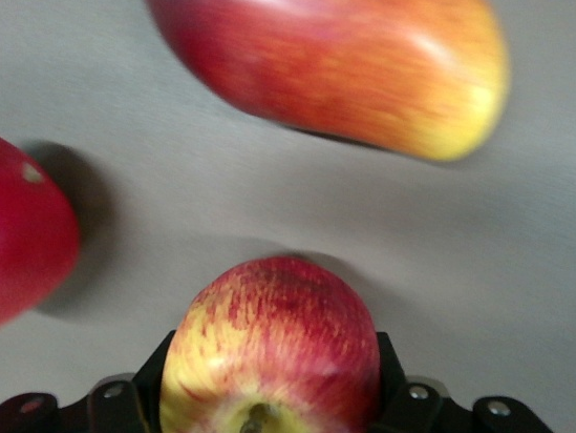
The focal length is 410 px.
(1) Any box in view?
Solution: nope
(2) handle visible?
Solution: nope
(3) Locate the mango with one point. If something is missing from the image, reply NOT_FOUND.
Solution: (325, 45)
